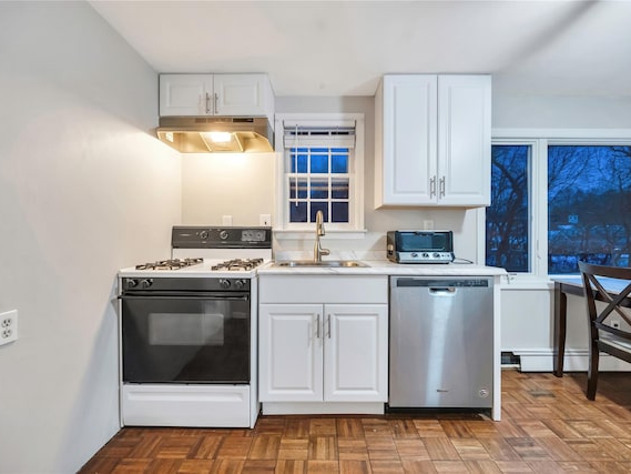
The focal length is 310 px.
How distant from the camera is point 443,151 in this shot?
7.14 ft

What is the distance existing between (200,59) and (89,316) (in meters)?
1.66

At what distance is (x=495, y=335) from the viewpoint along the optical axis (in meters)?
1.84

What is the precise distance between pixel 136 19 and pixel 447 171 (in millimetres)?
2067

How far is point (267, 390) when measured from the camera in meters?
1.86

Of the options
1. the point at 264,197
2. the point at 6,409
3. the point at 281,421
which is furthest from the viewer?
the point at 264,197

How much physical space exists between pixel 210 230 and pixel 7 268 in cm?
133

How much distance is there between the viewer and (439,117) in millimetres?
2162

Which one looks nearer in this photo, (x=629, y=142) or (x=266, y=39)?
(x=266, y=39)

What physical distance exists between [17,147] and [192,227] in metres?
1.29

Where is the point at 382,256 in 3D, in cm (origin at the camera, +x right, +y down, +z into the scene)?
(55, 16, 255)

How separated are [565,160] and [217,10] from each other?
2.92 m

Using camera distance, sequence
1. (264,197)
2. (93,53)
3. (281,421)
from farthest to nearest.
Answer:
(264,197) → (281,421) → (93,53)

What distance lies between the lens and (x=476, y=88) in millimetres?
2163

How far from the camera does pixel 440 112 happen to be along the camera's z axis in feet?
7.09

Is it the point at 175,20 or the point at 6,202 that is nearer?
the point at 6,202

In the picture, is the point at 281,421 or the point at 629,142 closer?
the point at 281,421

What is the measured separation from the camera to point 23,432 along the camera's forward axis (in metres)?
1.20

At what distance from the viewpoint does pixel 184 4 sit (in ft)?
5.08

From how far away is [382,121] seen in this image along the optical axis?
222cm

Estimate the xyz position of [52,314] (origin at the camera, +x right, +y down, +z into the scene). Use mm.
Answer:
(-1109, 328, 1337)

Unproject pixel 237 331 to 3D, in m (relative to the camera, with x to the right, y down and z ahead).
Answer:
(-0.44, 0.53, 1.77)

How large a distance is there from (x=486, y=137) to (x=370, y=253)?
1.19 meters
